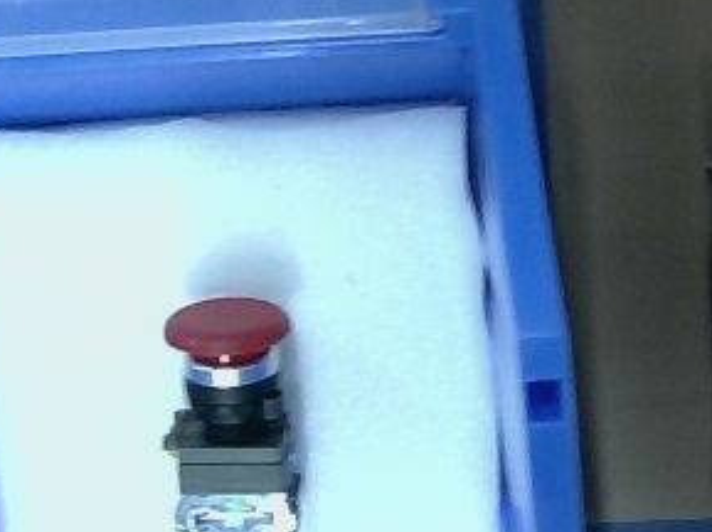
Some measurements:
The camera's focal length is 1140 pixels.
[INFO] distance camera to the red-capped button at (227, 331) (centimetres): 35
